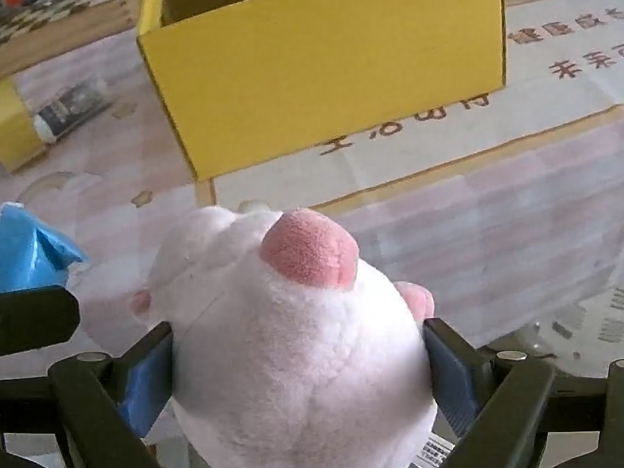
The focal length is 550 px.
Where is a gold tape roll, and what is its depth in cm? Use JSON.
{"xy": [1, 114], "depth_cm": 40.8}
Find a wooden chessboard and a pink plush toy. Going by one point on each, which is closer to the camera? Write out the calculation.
Wooden chessboard: at (102, 9), depth ≈ 63.2 cm
Pink plush toy: at (301, 368), depth ≈ 10.1 cm
Depths: 10.1 < 63.2
Closer to the camera: pink plush toy
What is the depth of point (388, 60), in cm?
35.2
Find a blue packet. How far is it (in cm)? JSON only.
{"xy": [21, 256], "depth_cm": 16.1}
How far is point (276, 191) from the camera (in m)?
0.36
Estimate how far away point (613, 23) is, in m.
0.43
